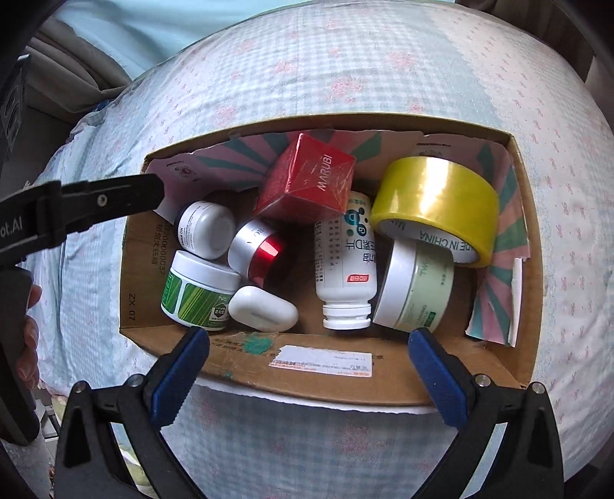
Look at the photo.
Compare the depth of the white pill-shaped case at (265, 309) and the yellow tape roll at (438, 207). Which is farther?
The white pill-shaped case, it's more distant.
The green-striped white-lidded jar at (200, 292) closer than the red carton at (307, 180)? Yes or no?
no
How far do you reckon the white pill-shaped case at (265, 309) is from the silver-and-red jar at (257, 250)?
4.7 centimeters
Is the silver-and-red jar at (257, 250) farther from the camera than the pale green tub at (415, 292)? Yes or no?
yes
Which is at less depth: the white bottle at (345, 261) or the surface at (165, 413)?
Pretty sure it's the surface at (165, 413).
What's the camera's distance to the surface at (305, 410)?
19.8 centimeters or so.
